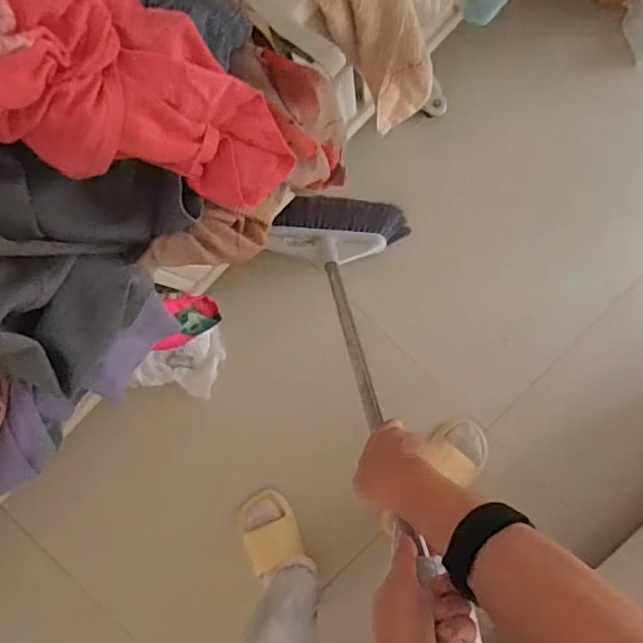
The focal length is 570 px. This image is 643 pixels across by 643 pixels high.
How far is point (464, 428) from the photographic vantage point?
3.252 feet

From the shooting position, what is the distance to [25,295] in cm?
44.2

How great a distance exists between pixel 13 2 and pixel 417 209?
78.0 cm

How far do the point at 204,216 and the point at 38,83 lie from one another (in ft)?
0.554

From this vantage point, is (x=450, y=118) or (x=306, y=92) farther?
(x=450, y=118)

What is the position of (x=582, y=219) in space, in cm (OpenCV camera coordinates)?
(47.9, -18.5, 107.1)

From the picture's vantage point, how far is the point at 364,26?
24.89 inches

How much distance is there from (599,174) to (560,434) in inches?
18.73

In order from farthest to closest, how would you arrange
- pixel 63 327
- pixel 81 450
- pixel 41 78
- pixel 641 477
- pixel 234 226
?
1. pixel 81 450
2. pixel 641 477
3. pixel 234 226
4. pixel 63 327
5. pixel 41 78

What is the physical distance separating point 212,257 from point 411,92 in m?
0.395

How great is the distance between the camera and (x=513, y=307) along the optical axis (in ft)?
3.507

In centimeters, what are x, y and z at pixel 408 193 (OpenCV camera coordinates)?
(15.7, -22.9, 105.3)

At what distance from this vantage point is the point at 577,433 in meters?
1.030

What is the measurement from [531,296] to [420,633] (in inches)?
31.37

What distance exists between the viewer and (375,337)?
1.081 metres

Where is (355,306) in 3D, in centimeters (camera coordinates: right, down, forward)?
(6.3, -2.6, 108.2)

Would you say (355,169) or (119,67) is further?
(355,169)

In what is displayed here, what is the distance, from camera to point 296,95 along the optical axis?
51.6 centimetres

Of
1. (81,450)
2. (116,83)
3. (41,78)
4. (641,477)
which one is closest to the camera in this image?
(41,78)

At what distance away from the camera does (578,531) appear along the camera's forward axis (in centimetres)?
97.9

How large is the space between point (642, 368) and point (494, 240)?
35.1 centimetres

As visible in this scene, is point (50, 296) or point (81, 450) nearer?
point (50, 296)

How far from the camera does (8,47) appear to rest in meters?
0.361
